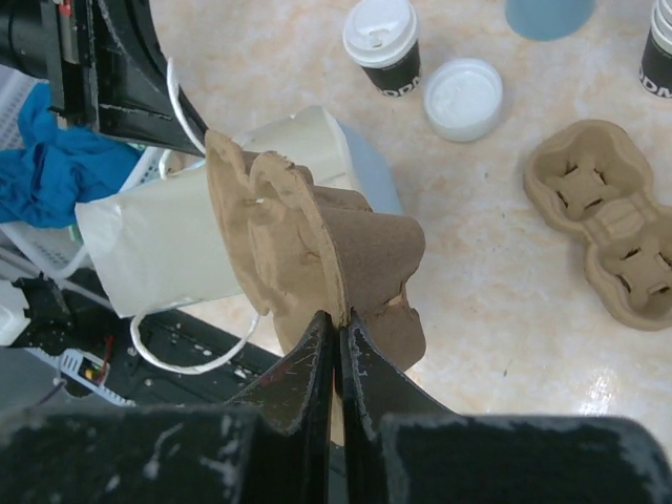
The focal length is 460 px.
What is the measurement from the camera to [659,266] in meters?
0.441

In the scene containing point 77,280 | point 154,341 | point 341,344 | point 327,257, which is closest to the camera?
point 341,344

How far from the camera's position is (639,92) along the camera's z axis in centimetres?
51.1

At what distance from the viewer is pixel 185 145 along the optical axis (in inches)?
13.48

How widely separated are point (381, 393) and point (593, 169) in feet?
1.638

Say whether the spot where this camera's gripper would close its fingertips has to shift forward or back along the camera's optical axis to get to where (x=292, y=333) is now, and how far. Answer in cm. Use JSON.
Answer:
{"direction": "forward", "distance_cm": 2.0}

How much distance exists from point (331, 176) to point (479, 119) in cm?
27.6

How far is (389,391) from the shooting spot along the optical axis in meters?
0.083

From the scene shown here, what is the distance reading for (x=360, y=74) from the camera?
647 mm

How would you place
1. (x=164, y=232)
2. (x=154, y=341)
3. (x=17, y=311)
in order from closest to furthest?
(x=164, y=232)
(x=17, y=311)
(x=154, y=341)

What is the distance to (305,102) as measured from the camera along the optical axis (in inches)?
26.37

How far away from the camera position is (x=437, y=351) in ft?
1.740

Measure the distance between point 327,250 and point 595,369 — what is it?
0.453m

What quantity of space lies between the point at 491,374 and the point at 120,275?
1.287 feet

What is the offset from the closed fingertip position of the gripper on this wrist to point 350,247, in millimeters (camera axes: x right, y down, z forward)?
(3, -23, -6)

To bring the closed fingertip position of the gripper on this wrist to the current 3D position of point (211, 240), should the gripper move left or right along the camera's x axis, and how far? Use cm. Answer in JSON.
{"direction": "left", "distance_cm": 9.5}

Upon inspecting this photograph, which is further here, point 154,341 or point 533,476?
point 154,341

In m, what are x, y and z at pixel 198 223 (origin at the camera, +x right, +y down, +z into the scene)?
(-0.103, -0.022, 0.348)

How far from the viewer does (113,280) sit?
363mm

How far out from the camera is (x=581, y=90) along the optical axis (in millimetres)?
535

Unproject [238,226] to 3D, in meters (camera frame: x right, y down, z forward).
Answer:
(-0.042, -0.011, 0.201)

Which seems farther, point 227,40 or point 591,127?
point 227,40

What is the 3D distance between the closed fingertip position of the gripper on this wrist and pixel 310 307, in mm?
17

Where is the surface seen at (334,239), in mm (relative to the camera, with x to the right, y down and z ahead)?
(0, -4, 137)

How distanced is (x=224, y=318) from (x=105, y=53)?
1.313 feet

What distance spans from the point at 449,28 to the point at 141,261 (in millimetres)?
508

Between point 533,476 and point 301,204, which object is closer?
point 533,476
